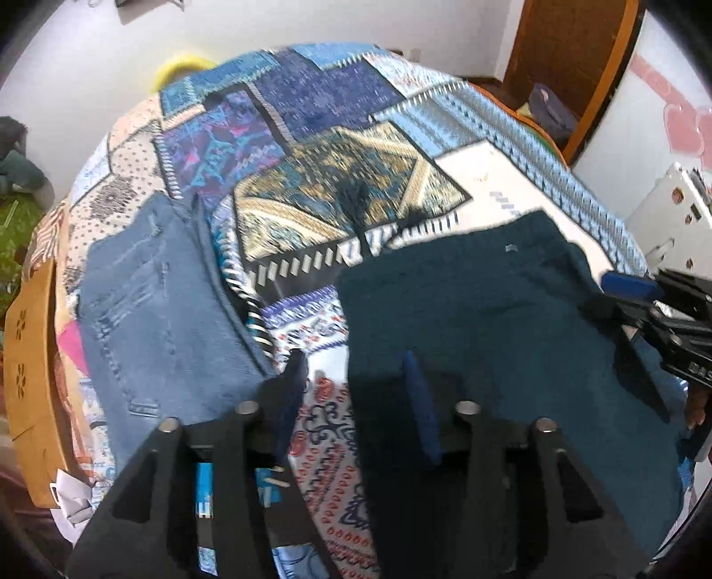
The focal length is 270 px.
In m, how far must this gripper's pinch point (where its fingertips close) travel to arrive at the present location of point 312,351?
0.06

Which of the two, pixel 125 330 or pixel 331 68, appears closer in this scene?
pixel 125 330

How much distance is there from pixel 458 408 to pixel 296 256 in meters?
0.18

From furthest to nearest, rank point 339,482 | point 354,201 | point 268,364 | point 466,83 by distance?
1. point 466,83
2. point 354,201
3. point 268,364
4. point 339,482

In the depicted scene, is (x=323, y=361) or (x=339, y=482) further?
(x=323, y=361)

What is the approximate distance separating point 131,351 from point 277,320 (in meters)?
0.16

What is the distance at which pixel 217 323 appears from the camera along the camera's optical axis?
16.2cm

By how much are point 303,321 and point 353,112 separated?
343mm

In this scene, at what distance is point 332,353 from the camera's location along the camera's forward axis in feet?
0.61

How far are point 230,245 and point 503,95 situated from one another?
229.6cm

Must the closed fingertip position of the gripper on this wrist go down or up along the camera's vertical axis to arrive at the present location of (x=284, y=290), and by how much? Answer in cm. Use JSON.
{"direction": "up", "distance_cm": 3.3}

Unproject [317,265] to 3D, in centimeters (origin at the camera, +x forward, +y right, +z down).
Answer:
(22.4, -3.1, -1.9)

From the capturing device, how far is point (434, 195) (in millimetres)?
280

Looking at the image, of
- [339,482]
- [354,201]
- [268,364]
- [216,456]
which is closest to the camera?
[216,456]

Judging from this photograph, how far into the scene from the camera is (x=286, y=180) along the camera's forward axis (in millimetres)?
252

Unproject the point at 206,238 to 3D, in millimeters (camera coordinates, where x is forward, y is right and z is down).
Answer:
(235, -145, -49)

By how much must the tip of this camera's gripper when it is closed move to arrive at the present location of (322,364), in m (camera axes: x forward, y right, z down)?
(0.049, -0.022, 0.017)

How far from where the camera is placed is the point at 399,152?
0.32 meters

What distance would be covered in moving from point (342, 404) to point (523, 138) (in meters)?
0.40

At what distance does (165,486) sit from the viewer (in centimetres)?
4.1

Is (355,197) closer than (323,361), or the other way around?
(323,361)

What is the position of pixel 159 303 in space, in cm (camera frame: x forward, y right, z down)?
(19.8, -17.4, 1.3)

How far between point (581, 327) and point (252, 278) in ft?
0.84

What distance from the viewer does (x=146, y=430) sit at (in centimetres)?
16.0

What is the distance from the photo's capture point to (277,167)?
0.882 ft

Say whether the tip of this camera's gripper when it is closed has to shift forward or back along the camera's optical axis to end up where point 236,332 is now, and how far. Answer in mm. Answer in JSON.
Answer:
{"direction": "forward", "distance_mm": 33}

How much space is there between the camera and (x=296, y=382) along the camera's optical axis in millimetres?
97
